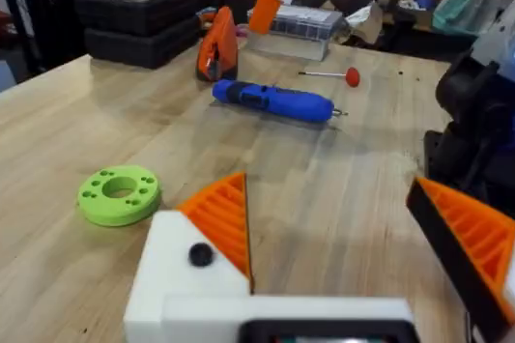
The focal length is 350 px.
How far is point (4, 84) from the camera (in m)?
1.308
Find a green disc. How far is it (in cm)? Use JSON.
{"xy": [119, 194], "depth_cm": 41.6}
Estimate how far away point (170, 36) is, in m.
0.740
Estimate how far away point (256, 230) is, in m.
0.385
